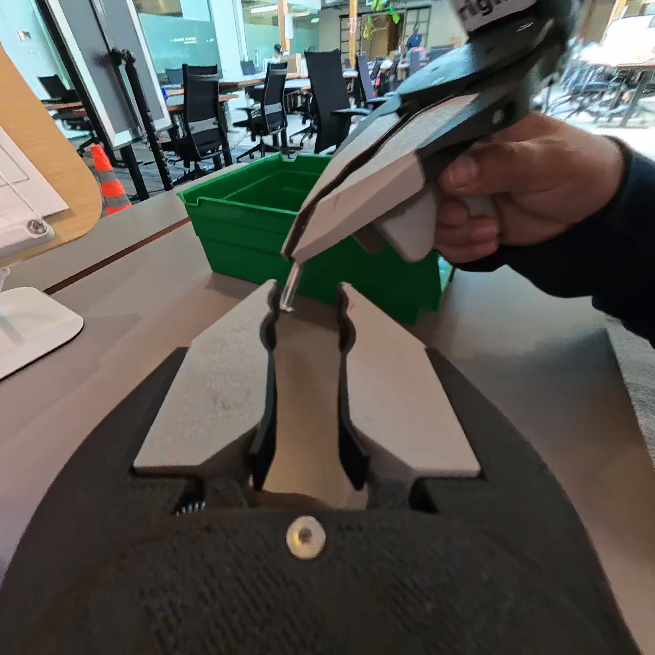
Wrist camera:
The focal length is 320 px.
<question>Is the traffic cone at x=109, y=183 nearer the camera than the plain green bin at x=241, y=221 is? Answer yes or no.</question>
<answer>no</answer>
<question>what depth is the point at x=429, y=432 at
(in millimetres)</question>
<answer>approx. 72mm</answer>
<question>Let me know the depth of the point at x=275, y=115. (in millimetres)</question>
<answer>approx. 3572mm</answer>
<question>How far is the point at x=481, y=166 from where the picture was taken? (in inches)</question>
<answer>approx. 6.0in</answer>
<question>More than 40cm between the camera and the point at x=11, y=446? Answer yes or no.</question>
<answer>no</answer>
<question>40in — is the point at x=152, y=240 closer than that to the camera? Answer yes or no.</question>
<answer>yes</answer>
